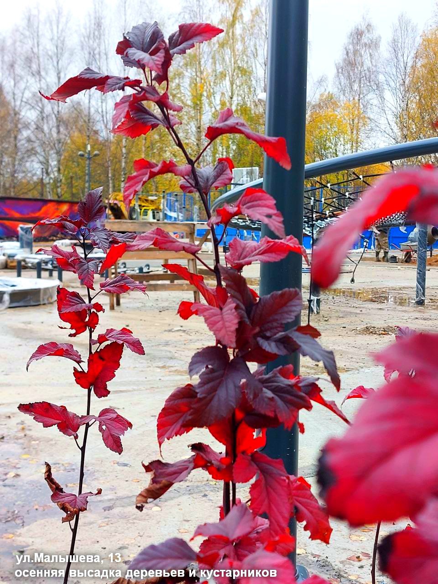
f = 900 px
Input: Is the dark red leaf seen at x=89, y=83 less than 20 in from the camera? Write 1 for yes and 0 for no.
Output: 0
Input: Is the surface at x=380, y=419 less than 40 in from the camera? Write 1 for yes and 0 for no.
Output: 1
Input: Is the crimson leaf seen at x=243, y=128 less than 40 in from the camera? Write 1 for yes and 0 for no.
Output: 1
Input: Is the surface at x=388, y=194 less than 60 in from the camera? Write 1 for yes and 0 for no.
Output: 1
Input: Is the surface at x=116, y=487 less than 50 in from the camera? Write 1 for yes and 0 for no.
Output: 1
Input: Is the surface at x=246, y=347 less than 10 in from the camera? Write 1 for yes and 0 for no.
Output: 0
